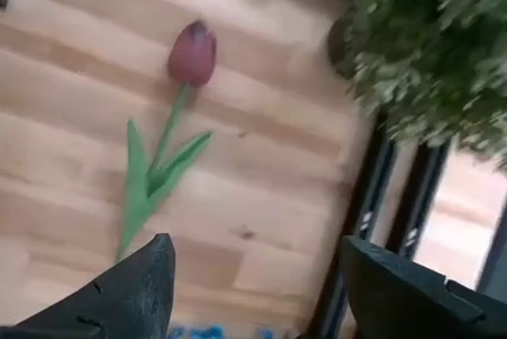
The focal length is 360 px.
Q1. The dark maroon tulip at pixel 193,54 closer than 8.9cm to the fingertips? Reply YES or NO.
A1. NO

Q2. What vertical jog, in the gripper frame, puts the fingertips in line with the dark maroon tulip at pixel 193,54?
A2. up: 5.2cm

